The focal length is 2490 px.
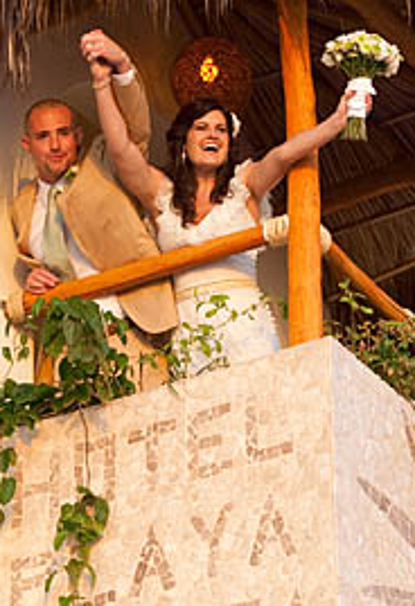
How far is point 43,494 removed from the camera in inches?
273

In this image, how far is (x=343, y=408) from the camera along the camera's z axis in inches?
262

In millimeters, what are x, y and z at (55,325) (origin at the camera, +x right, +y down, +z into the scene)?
(-423, 62, 6945)

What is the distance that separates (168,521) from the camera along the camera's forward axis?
6703 mm

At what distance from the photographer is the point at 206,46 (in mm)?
7781

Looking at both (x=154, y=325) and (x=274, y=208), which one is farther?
(x=274, y=208)

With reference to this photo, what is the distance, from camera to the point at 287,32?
7.16m

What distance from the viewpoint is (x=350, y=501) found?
21.5 feet

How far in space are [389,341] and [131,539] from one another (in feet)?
3.25

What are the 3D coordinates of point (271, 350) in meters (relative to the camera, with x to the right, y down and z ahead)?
(0.19, 0.14, 7.23)

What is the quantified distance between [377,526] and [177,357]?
78cm

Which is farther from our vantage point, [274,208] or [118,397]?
[274,208]

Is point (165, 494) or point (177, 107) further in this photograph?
point (177, 107)

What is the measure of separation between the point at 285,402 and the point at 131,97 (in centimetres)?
120

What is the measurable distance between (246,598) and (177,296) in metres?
1.19

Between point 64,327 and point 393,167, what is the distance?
7.22 feet

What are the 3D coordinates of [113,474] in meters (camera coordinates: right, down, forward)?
(-0.26, 0.47, 6.86)

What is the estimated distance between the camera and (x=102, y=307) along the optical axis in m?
7.30

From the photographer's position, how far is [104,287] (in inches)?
286

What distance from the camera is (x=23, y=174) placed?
25.0ft

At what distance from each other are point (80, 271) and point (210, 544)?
3.82 ft
